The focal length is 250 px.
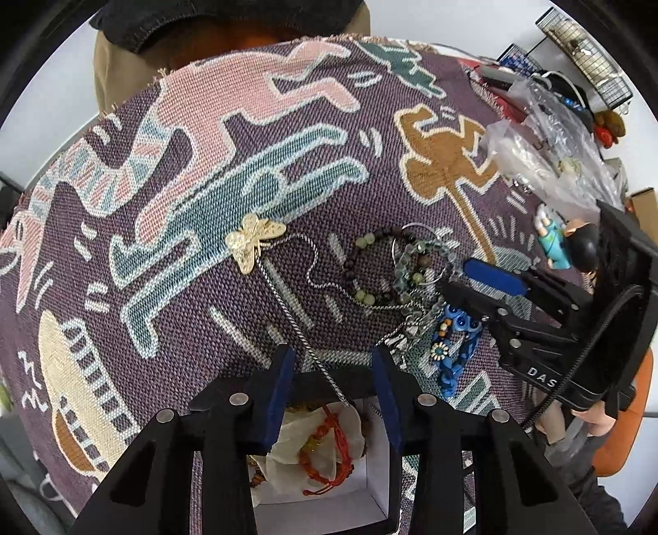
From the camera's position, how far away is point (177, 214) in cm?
15.5

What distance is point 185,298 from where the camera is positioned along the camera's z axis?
0.15 m

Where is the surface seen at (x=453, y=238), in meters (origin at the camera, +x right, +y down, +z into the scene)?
(0.108, -0.042, 0.203)

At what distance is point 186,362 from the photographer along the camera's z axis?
145 millimetres

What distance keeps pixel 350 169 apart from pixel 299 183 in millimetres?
43

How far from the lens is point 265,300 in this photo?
0.533 ft

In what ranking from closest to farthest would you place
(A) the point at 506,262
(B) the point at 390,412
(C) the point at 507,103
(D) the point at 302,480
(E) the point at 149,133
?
(B) the point at 390,412 < (D) the point at 302,480 < (E) the point at 149,133 < (A) the point at 506,262 < (C) the point at 507,103

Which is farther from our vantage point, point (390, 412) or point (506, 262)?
point (506, 262)

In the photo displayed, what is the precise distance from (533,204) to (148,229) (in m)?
0.42

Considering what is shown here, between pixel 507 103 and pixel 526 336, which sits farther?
pixel 507 103

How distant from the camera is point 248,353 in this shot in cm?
15.6

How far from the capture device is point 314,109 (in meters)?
0.19

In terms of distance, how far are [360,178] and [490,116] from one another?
27.3 cm

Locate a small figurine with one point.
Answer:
(554, 243)

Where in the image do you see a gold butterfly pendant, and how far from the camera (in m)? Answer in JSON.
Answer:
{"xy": [253, 241], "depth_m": 0.163}

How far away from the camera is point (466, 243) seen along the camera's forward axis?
0.676 ft

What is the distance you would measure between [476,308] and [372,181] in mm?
125

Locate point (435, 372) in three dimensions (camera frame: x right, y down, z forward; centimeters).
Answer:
(8.4, 7.0, 18.4)

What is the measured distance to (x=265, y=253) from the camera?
0.17m
